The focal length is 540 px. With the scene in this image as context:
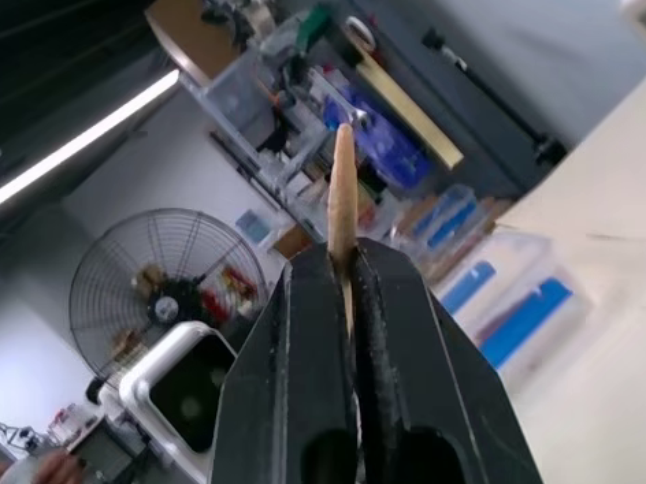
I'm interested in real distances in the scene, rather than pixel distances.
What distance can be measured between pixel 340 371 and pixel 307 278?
19 mm

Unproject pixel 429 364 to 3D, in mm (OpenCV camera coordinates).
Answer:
(13, 14, 65)

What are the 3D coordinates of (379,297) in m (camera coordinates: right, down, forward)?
(0.008, 0.008, 0.075)

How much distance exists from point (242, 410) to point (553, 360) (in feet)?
1.337

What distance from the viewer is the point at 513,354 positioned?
40.7 cm

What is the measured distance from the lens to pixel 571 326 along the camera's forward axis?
1.377ft

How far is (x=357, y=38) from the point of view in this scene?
1.094 metres

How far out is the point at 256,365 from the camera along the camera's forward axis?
2.66 inches

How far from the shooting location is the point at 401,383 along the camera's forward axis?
0.063 m

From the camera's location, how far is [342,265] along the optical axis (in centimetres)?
8.8

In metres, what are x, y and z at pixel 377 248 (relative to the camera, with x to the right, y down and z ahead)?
(0.009, 0.001, 0.089)

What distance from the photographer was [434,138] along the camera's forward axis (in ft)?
3.688

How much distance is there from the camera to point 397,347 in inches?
2.62

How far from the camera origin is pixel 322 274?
0.080m
